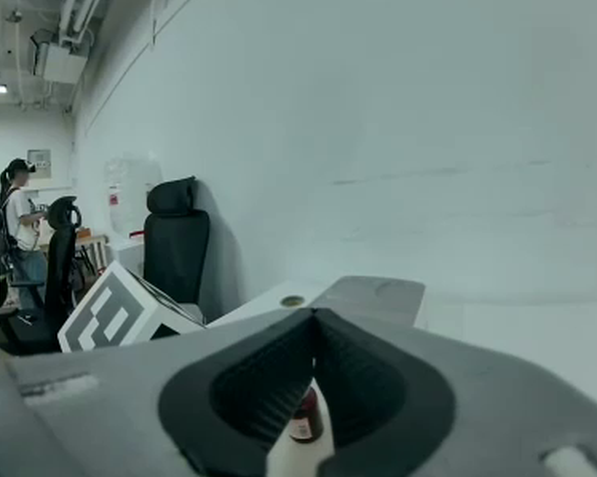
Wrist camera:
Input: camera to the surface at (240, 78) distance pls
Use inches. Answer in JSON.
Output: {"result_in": 29.3}
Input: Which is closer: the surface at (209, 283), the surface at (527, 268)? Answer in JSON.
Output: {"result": "surface at (527, 268)"}
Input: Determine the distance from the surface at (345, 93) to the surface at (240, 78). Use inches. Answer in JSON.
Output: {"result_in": 17.4}
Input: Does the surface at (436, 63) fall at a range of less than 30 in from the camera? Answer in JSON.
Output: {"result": true}
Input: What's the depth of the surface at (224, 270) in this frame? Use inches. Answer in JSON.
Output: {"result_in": 41.0}
